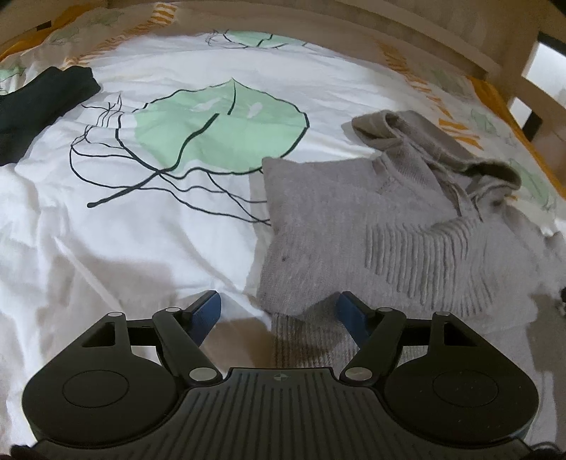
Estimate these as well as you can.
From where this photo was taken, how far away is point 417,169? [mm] 247 mm
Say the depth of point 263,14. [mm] 691 mm
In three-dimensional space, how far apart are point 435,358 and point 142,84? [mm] 465 mm
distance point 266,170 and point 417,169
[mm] 162 mm
